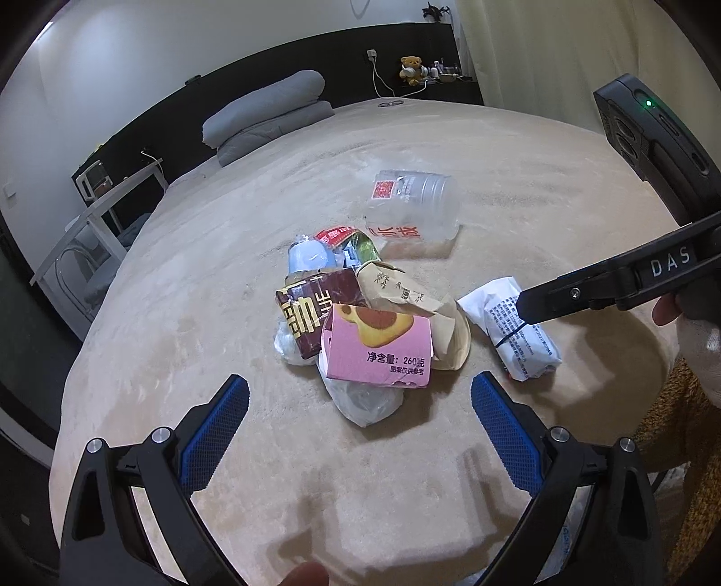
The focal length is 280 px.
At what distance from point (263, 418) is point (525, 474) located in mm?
189

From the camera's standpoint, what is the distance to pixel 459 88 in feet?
4.705

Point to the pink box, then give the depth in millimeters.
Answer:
[378, 350], 142 millimeters

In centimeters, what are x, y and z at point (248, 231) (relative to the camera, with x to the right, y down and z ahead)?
(-17.7, -10.8, 40.1)

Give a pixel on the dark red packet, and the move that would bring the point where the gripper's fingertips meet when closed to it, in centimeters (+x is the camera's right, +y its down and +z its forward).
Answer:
(315, 311), offset (-3.0, -2.8, 4.6)

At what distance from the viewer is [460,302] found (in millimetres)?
196

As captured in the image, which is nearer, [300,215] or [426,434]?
[426,434]

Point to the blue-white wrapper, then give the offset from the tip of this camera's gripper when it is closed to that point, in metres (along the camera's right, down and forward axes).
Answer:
(309, 257), offset (-0.042, -0.069, 0.089)

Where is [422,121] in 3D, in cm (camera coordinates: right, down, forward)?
(18.5, -54.3, 70.7)

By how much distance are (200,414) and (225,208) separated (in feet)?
1.865

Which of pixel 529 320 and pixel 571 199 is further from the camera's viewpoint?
pixel 571 199

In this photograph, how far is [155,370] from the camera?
250 mm

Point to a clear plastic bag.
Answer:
[367, 399]

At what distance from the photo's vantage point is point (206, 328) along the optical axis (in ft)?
0.896

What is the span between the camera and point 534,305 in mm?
125

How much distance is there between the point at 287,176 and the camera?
1.747 feet

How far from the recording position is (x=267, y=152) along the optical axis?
93.1 cm

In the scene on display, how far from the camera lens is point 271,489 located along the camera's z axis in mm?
157

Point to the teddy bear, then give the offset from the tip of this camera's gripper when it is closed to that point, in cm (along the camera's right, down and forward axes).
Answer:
(411,68), offset (34.6, -165.6, 129.3)

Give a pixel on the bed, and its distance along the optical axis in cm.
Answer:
(518, 180), 34.8 cm

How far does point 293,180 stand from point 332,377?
481 mm

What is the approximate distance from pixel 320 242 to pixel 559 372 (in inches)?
8.52

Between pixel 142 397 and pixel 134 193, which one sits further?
pixel 134 193
